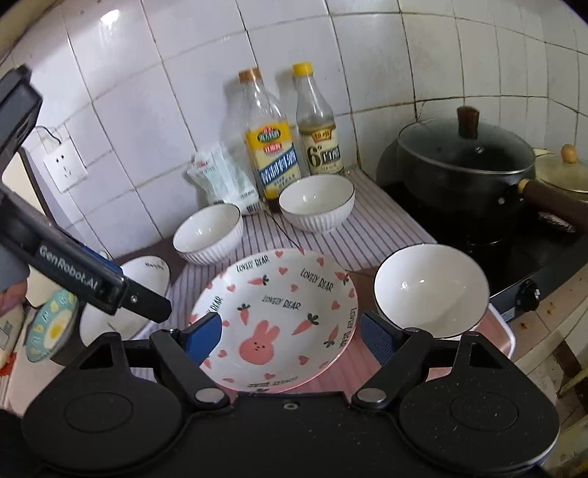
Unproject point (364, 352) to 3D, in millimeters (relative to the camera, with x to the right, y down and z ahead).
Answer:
(76, 99, 262)

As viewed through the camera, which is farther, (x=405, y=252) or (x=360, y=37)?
(x=360, y=37)

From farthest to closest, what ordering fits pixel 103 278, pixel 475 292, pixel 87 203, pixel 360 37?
pixel 87 203, pixel 360 37, pixel 475 292, pixel 103 278

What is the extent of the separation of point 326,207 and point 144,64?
398 millimetres

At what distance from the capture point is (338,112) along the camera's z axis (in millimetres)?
453

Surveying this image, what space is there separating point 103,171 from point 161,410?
0.531 metres

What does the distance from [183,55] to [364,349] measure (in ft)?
1.626

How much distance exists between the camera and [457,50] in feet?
1.255

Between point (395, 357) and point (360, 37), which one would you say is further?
point (360, 37)

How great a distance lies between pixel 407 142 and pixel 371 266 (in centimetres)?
20.8

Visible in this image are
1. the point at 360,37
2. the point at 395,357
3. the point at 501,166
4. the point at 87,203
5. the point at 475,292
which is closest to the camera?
the point at 395,357

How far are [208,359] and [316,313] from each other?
13.2cm

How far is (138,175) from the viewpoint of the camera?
444 millimetres

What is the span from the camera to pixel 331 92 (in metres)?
0.425

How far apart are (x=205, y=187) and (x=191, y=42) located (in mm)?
265

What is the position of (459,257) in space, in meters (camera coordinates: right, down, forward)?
(0.176, 0.001, 0.245)

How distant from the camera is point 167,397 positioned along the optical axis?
0.174 ft

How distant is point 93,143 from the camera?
37.6 cm

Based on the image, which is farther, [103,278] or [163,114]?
[163,114]

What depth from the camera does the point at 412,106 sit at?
1.519 ft

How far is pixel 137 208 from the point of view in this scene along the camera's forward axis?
0.484 metres

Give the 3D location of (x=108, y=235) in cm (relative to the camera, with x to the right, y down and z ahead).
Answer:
(-39.6, -4.6, 50.0)

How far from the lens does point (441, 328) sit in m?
0.239
